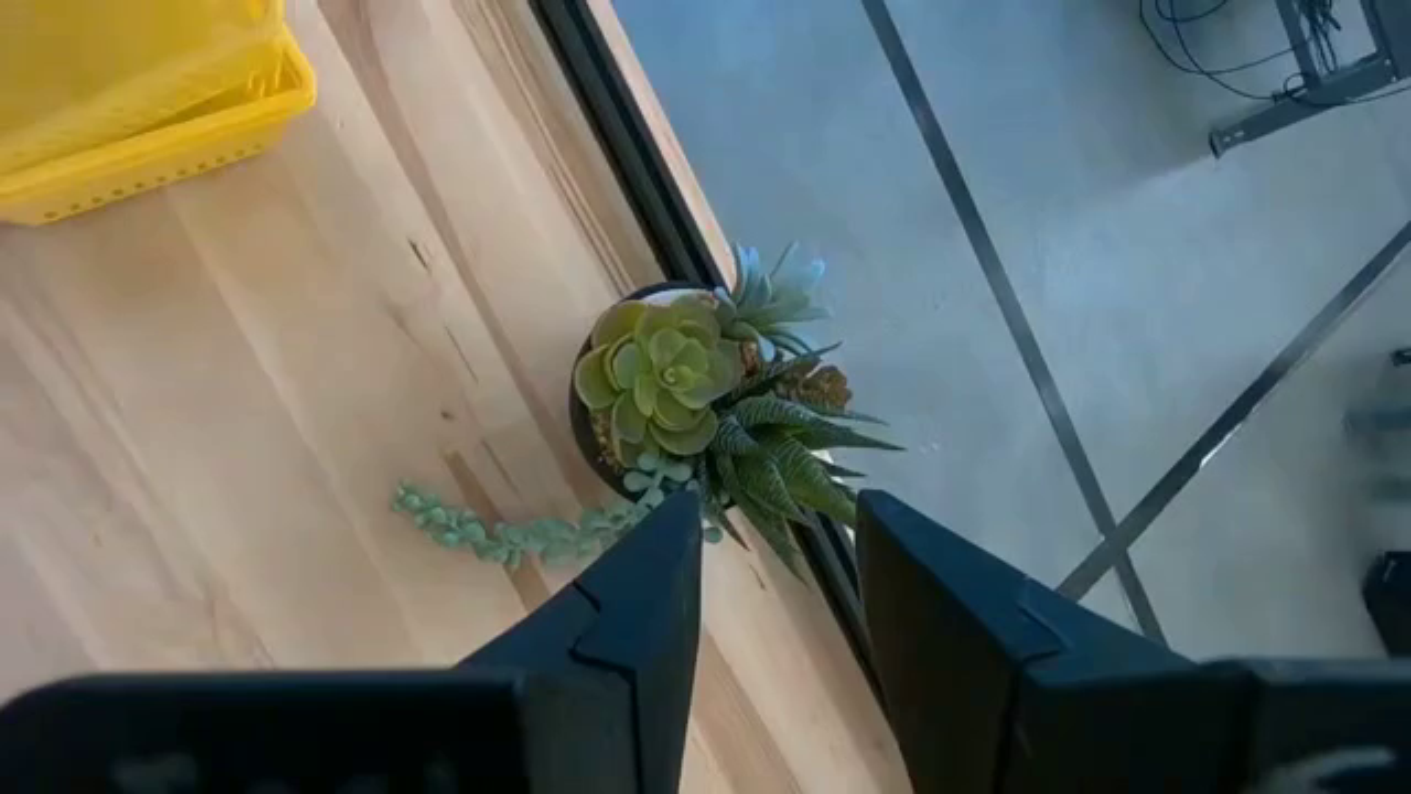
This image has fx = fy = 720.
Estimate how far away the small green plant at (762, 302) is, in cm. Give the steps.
Actual size ≈ 3.9 cm
Endpoints: (717, 304), (810, 301)
Size in pixels = sqrt((810 - 717)^2 + (304 - 301)^2) = 93 px
Depth = focal length * actual size / size in pixels = 720 * 3.9 / 93 = 30.2 cm
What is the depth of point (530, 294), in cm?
34.8
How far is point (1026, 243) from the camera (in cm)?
191.7
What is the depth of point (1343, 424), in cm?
266.3
